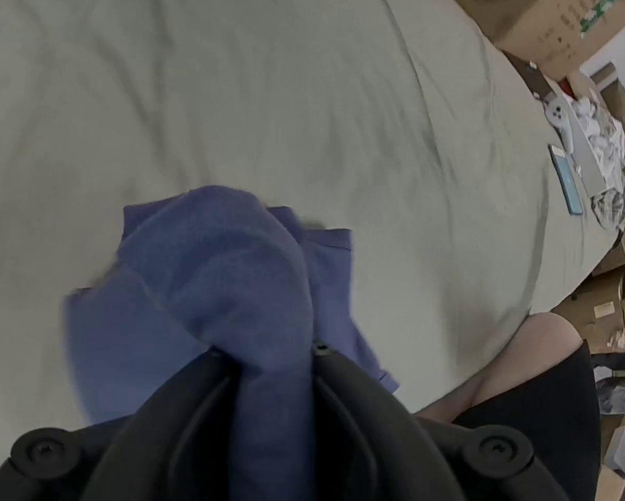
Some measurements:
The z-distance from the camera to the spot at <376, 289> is 10.9 inches.
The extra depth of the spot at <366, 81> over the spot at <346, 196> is 2.1 inches.
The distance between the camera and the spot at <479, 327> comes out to 12.5 inches.
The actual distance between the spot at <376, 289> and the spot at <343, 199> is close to 3.6 inches.
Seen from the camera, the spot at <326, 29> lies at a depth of 13.7 inches.
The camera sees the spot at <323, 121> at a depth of 11.9 inches.
